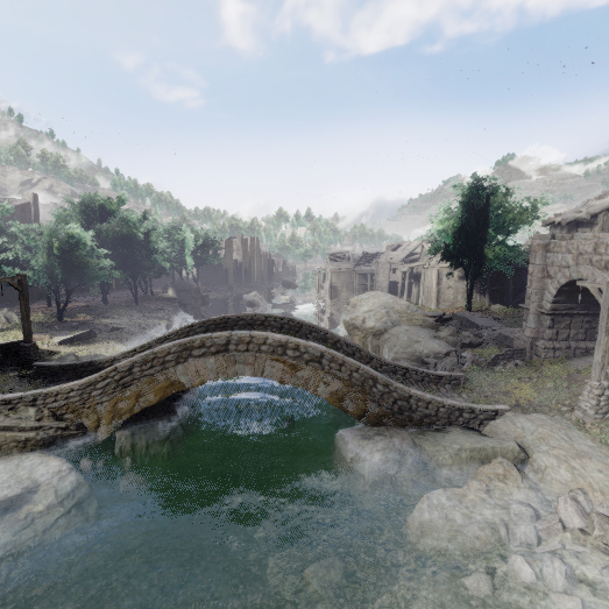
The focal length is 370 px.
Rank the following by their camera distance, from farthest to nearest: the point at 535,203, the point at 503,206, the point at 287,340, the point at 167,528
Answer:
1. the point at 503,206
2. the point at 535,203
3. the point at 287,340
4. the point at 167,528

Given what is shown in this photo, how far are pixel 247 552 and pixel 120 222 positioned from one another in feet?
130

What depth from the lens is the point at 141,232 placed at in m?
44.7

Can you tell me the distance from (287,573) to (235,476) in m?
4.60

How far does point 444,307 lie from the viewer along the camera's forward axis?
43269mm

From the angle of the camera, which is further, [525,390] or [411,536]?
[525,390]

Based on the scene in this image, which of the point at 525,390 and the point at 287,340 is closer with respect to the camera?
the point at 287,340

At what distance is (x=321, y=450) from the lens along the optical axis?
15.0 metres

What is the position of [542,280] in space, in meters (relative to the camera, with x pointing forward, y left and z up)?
(18.68, -12.03, 1.23)

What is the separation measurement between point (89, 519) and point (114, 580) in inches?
98.4

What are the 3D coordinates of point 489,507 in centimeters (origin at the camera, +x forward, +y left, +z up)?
(1013, -505, -553)

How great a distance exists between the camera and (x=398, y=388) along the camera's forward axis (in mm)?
14075

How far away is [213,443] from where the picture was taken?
51.9 ft

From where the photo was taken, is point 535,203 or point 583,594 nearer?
point 583,594

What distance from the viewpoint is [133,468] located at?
13.1 metres

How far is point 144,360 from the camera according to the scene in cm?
1362

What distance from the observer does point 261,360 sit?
13.7m

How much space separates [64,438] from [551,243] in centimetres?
2249

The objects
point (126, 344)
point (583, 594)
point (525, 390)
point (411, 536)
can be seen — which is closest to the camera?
point (583, 594)

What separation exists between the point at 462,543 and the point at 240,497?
6.77m

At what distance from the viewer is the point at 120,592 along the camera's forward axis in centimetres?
898

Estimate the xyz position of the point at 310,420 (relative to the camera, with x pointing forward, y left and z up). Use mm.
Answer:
(17540, -285, -5473)

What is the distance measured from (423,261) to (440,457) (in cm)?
4010
